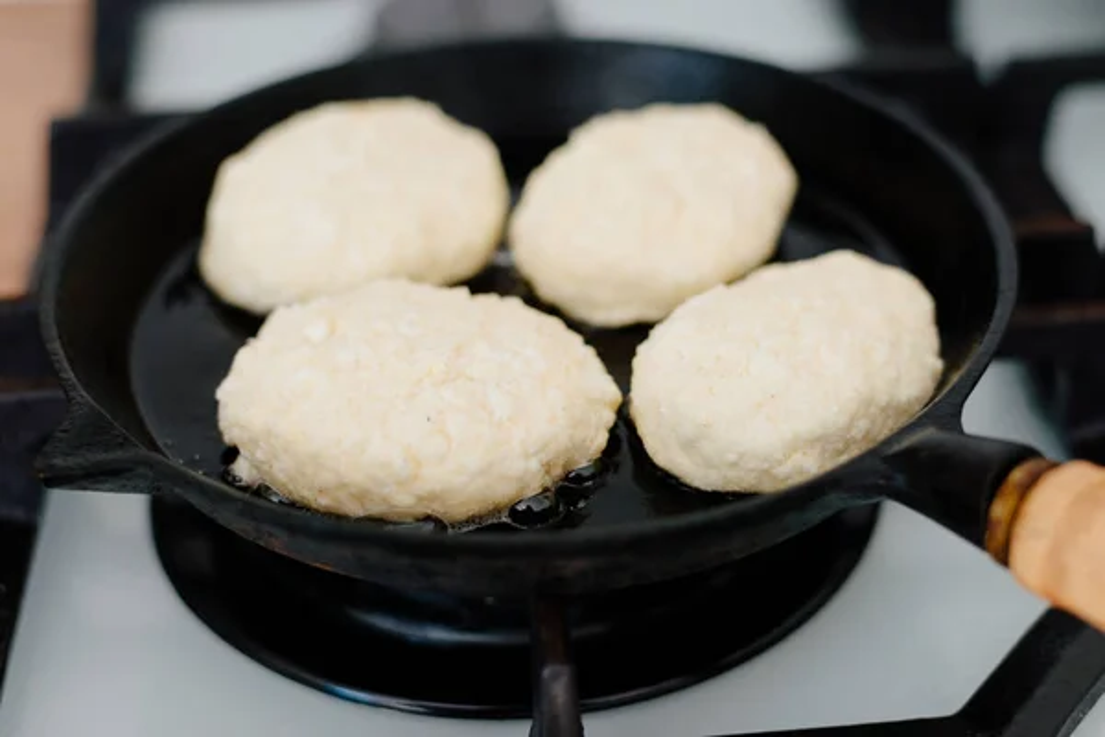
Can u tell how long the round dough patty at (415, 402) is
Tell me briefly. In real life, the round dough patty at (415, 402) is about 9.4 cm long.
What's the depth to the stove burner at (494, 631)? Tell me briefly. The z-distance from the camera to the stove burner at (494, 631) is 43.6 cm.
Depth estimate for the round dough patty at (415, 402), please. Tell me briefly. From the lens, the round dough patty at (415, 402) is about 43.5 cm away.
